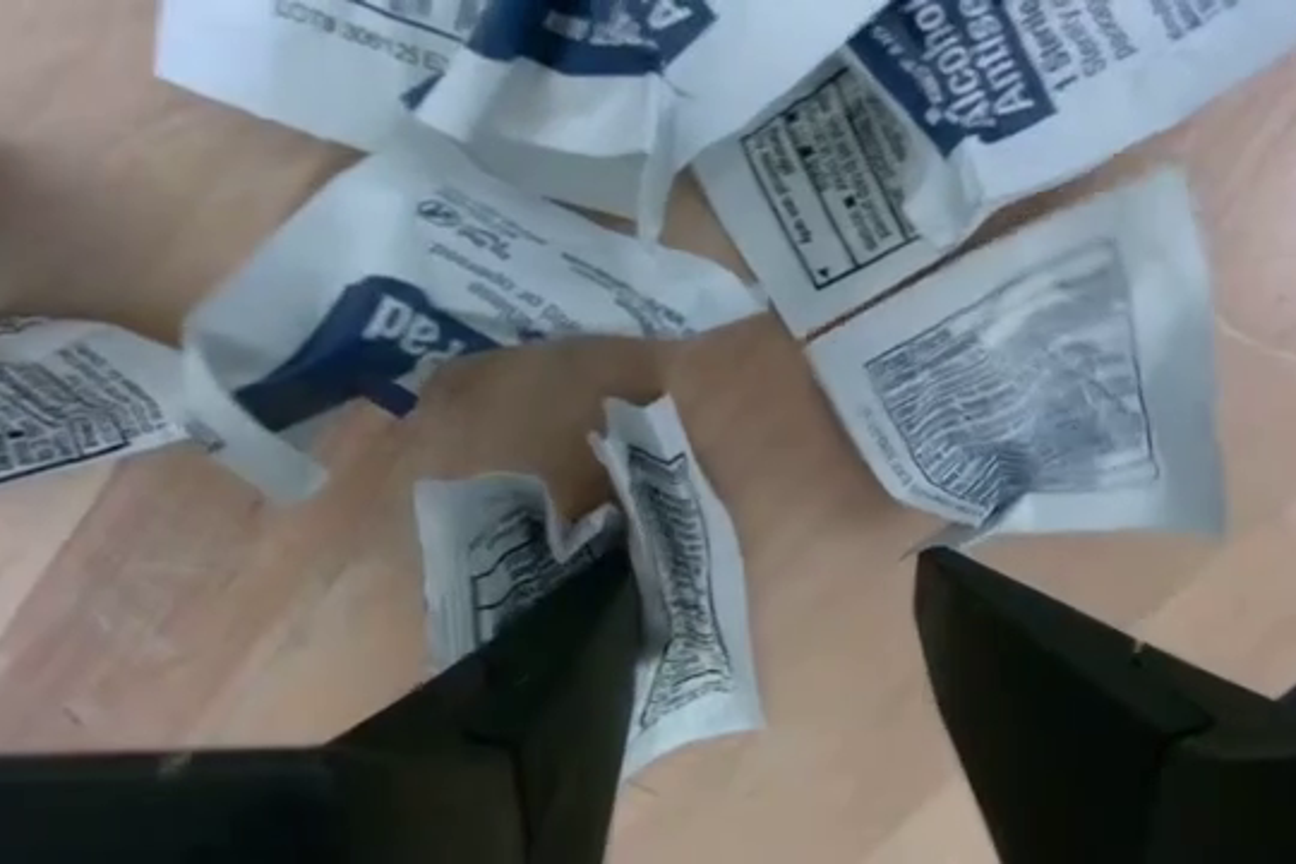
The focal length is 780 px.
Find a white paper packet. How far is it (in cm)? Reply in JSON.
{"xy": [1018, 380], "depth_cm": 9.8}
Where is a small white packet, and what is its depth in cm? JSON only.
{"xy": [58, 385], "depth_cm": 8.0}
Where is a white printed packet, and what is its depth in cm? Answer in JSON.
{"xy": [1023, 85], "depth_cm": 7.8}
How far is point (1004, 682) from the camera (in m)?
0.079
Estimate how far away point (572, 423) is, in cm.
9.4
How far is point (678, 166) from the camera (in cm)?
7.5
